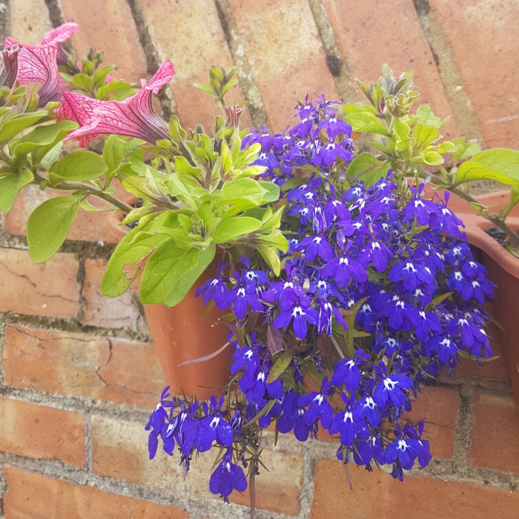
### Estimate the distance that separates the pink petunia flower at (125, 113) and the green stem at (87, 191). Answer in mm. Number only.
68

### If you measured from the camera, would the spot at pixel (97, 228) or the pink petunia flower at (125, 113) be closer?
pink petunia flower at (125, 113)

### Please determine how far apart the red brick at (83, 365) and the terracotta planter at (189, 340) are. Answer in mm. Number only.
234

